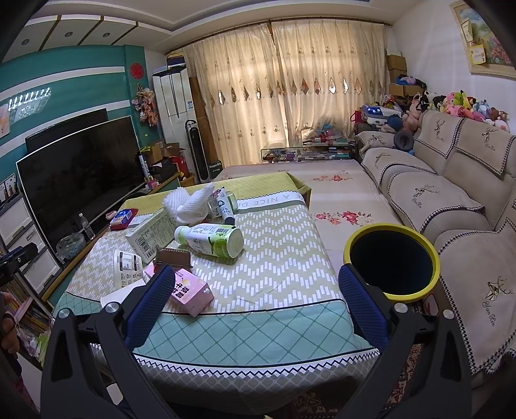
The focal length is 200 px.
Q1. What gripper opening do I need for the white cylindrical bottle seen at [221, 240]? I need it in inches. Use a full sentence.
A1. The width of the white cylindrical bottle seen at [221, 240] is 2.3 in.

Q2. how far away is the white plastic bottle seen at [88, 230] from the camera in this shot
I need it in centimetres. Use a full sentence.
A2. From the viewpoint of this photo, the white plastic bottle seen at [88, 230] is 122.7 cm away.

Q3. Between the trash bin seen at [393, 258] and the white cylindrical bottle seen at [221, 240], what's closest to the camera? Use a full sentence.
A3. The nearer to the camera, of the trash bin seen at [393, 258] and the white cylindrical bottle seen at [221, 240], is the white cylindrical bottle.

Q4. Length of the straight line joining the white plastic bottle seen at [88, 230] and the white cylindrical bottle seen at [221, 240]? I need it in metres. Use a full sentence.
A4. The distance from the white plastic bottle seen at [88, 230] to the white cylindrical bottle seen at [221, 240] is 1.626 m.

